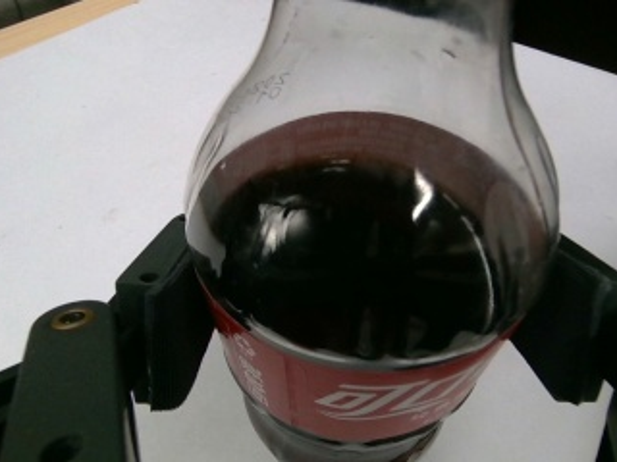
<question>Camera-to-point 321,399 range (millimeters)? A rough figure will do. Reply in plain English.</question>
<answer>It's roughly 75 mm from the lens.</answer>
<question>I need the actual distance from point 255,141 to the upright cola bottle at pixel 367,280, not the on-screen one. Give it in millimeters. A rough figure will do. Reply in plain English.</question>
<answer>The distance is about 29 mm.</answer>
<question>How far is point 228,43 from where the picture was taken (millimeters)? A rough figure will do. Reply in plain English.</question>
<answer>It's 394 mm away.</answer>
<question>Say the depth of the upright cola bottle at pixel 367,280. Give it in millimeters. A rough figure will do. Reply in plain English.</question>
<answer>I'd estimate 64 mm.</answer>
